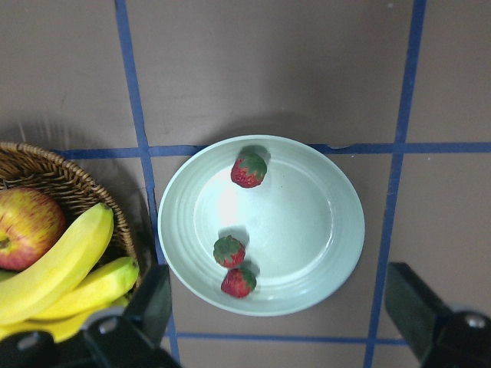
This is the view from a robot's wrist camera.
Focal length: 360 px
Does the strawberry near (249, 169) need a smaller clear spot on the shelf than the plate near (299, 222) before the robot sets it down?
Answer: Yes.
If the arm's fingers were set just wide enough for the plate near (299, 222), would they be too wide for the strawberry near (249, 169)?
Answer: Yes.
